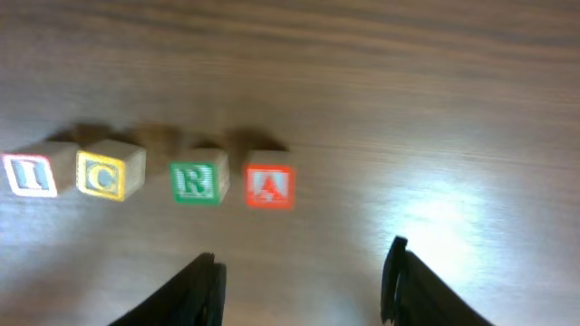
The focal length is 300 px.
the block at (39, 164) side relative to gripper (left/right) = left
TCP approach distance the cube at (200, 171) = 3.9 inches
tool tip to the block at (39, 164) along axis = 4.0 inches
